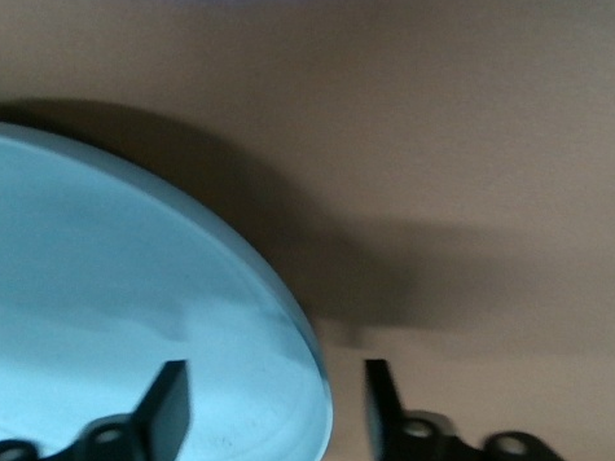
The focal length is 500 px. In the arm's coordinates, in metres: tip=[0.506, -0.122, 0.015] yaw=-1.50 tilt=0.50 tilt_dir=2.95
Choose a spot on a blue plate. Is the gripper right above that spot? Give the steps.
Blue plate: at (74, 312)
Going straight down, the gripper lands at: (285, 339)
Offset right in the picture ≈ -0.082 m
Offset up in the picture ≈ -0.001 m
Picture right, in the arm's axes = (cos(yaw), sin(yaw)) = (cos(-1.50), sin(-1.50)) = (0.071, -0.997)
Picture up, in the arm's axes = (-sin(yaw), cos(yaw)) = (0.997, 0.071)
Move = offset right × picture right + offset up × picture up = -0.082 × (0.071, -0.997) + (-0.001) × (0.997, 0.071) = (-0.007, 0.082) m
New position = tip + move = (0.506, -0.122) + (-0.007, 0.082) = (0.499, -0.040) m
Length of the move = √((-0.007)² + 0.082²) = 0.082 m
Lined up (within 0.02 m)? 0.082 ≥ 0.02, so no
